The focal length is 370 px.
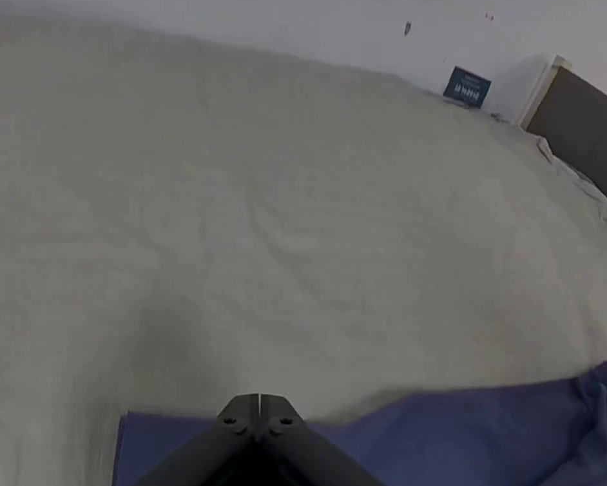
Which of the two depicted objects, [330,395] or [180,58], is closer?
[330,395]

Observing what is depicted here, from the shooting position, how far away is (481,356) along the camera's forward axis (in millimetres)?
357

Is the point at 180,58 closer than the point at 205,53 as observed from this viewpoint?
Yes

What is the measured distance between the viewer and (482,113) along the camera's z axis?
3.770ft

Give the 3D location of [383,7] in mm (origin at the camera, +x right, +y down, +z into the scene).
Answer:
(263, -715, 959)

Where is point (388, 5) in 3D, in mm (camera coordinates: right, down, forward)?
(281, -722, 955)

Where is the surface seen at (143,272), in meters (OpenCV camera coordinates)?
(-0.138, 0.026, 0.295)

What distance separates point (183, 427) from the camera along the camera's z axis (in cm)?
21.7

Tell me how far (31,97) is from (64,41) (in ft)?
1.104

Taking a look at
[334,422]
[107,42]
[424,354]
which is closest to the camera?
[334,422]

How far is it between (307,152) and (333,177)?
0.061m

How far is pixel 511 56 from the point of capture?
3.614ft

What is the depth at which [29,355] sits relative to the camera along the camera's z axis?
8.15 inches

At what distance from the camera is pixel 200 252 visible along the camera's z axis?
0.332 m

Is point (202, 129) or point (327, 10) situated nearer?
point (202, 129)

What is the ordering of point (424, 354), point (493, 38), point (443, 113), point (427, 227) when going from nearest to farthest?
point (424, 354), point (427, 227), point (443, 113), point (493, 38)

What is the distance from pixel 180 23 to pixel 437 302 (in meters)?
1.012

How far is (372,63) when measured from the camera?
42.80 inches

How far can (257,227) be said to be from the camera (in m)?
0.380

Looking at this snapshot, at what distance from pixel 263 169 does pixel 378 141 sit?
276 millimetres

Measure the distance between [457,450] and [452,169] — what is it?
1.715 ft

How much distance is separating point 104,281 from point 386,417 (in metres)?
0.257

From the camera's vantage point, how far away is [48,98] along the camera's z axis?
43.7 centimetres
